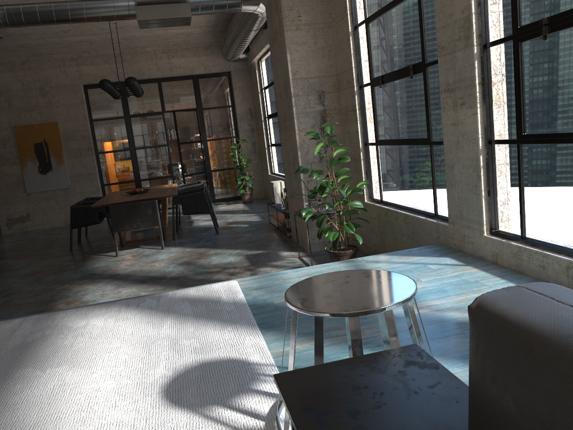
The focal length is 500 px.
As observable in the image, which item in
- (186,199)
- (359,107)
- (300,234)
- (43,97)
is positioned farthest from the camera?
(43,97)

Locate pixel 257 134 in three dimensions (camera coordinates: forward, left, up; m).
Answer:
(12.09, 0.70, 1.97)

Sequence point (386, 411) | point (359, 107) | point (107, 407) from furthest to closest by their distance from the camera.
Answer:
point (359, 107), point (107, 407), point (386, 411)

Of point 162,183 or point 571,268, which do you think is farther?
point 162,183

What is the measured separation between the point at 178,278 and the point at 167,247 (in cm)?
194

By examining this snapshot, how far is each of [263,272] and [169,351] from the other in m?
2.98

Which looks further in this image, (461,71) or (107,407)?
(461,71)

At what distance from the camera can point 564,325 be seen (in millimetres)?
755

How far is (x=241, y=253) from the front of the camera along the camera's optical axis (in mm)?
6531

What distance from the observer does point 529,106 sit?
293cm

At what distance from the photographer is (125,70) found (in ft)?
37.1

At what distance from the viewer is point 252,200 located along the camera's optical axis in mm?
11686

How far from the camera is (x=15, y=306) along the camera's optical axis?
533 cm

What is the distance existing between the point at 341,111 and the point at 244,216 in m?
4.15

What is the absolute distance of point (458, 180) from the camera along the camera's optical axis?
367 centimetres

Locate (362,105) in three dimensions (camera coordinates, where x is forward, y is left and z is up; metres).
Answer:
(5.44, -0.84, 1.20)

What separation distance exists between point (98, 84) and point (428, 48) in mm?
9408

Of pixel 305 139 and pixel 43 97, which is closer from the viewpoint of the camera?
pixel 305 139

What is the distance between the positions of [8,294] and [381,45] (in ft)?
16.5

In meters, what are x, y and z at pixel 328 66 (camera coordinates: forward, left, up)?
(5.92, -0.50, 1.77)

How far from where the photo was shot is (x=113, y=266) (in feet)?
22.0

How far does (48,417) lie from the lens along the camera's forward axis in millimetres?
2007

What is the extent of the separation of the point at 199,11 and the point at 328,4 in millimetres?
1819
